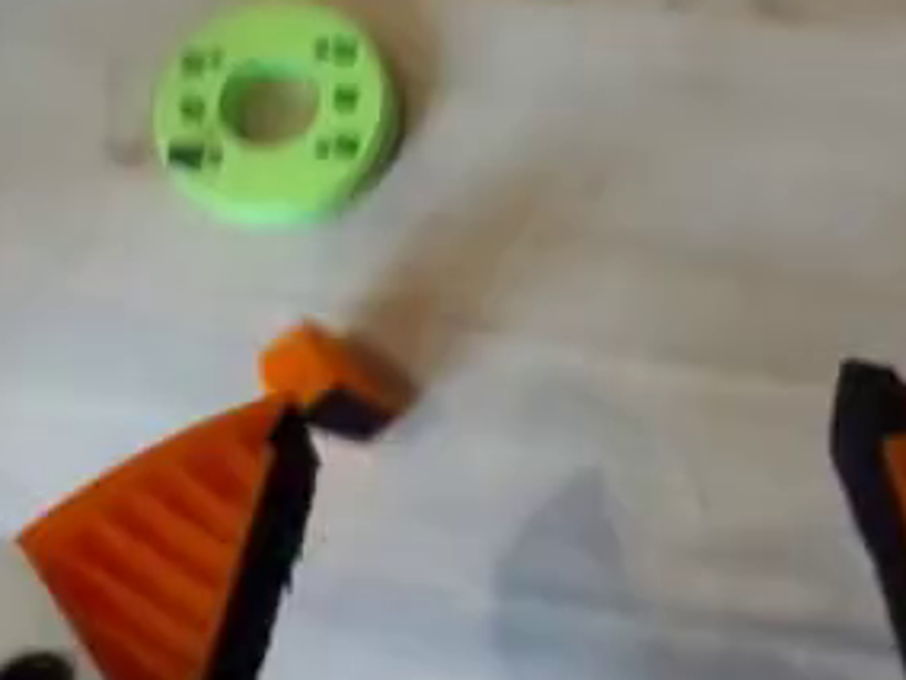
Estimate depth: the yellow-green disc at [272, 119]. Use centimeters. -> It's about 44.6 centimeters away.
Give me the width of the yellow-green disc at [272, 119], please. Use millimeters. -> About 88 millimeters.
